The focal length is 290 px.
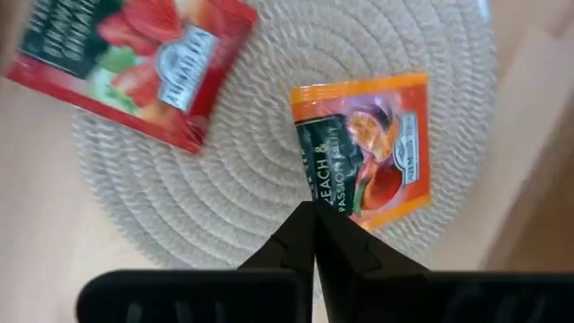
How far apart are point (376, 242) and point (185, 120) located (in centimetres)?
8.8

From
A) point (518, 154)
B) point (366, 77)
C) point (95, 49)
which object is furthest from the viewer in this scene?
point (518, 154)

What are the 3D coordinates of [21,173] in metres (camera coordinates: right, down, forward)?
(-0.121, 0.004, 0.130)

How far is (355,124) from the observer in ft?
0.41

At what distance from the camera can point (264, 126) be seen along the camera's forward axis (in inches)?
5.14

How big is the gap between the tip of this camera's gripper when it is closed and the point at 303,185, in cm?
3.2

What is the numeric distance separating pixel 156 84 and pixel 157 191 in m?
0.05

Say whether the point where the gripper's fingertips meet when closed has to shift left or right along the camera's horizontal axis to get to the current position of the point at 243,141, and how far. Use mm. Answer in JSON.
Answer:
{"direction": "left", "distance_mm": 30}

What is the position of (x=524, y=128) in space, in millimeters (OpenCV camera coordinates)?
(127, -19, 155)

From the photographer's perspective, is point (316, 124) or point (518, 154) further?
point (518, 154)

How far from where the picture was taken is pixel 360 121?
0.12 metres

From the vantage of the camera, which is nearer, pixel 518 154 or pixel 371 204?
pixel 371 204

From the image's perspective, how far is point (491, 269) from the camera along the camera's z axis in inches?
7.09

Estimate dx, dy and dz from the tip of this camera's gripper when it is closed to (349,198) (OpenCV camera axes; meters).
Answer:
(0.016, -0.004, 0.017)

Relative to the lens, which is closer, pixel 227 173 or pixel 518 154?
pixel 227 173

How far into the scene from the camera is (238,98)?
0.414ft

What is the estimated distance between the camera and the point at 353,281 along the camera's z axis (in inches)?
2.38

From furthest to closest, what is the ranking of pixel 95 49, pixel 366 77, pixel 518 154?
1. pixel 518 154
2. pixel 366 77
3. pixel 95 49

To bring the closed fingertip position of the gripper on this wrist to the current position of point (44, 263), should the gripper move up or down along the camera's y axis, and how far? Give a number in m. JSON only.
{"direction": "down", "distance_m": 0.030}

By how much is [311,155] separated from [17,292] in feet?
0.53

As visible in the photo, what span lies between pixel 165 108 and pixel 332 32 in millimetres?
76

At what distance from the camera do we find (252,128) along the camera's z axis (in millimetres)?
130

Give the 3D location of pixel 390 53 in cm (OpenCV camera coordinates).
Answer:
(4.5, -4.9, 12.9)

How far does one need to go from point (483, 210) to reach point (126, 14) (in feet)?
0.66

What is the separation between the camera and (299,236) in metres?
0.08

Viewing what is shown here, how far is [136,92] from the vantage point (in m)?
0.12
